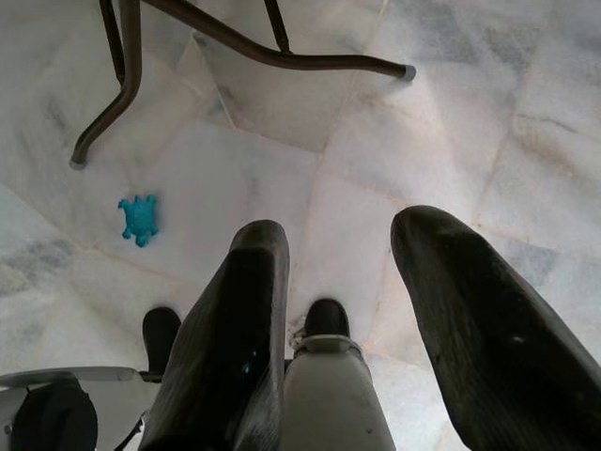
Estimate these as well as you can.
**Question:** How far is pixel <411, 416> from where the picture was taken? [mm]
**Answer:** 615

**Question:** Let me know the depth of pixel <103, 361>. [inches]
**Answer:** 26.6

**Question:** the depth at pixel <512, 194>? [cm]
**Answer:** 64.1

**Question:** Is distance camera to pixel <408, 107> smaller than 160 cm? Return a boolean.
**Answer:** True

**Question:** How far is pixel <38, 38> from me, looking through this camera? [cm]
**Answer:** 78.7

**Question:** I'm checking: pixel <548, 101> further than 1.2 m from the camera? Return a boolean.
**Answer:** False

